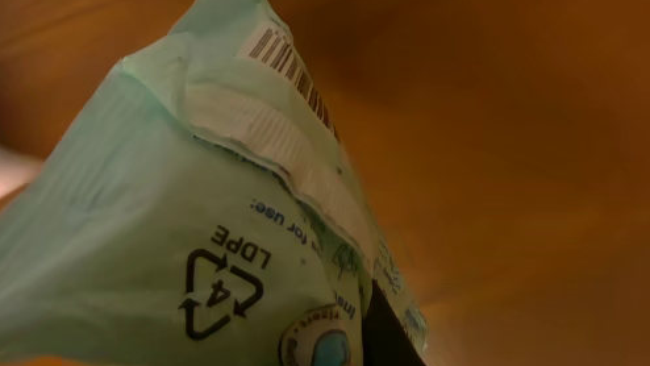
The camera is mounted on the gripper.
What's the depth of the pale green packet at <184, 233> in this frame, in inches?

2.8 inches

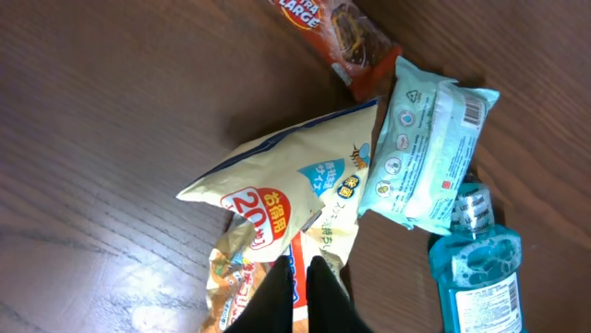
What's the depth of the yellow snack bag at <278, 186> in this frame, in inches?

6.2 inches

